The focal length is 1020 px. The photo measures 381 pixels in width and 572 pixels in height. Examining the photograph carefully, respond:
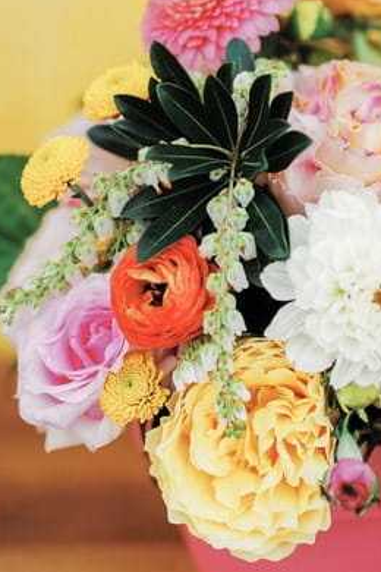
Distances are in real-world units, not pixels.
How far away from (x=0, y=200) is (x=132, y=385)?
265 mm

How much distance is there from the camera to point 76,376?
598 millimetres

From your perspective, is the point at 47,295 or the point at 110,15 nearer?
the point at 47,295

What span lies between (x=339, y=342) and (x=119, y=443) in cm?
65

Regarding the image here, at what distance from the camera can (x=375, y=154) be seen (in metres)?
0.59

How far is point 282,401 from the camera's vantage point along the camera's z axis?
1.85 feet

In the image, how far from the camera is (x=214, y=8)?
0.66 m

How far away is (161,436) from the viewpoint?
60 cm

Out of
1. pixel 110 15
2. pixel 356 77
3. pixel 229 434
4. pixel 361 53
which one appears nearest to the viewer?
pixel 229 434

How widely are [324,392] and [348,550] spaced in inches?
5.6

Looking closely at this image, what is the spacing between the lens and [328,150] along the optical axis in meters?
0.60

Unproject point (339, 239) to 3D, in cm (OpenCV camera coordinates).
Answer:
(8, -2, 54)

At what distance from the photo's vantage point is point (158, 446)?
1.93ft

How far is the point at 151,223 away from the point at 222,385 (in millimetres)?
107

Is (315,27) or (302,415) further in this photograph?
(315,27)

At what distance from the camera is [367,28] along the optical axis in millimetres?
767

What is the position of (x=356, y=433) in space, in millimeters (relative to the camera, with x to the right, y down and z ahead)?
(98, 87, 594)

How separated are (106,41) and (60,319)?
0.64 m

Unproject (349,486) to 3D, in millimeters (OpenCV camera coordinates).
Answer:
(78, 99, 499)

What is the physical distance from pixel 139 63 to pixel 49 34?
0.55 metres

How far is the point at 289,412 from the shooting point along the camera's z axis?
560 mm

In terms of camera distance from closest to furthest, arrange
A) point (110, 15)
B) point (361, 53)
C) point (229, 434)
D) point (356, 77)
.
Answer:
point (229, 434), point (356, 77), point (361, 53), point (110, 15)

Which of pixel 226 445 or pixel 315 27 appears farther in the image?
pixel 315 27
